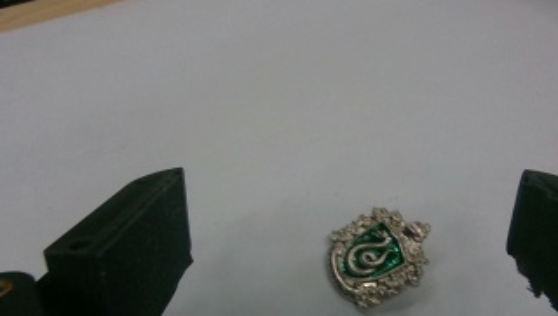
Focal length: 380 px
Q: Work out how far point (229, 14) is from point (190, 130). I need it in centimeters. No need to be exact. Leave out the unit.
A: 12
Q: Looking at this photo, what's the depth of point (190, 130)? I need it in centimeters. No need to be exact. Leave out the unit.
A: 21
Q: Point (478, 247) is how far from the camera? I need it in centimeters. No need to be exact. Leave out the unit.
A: 14
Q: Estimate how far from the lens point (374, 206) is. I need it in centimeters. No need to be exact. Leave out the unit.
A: 16
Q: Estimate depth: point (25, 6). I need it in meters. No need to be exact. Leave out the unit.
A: 0.38
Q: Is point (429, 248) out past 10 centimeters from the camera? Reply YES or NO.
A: YES
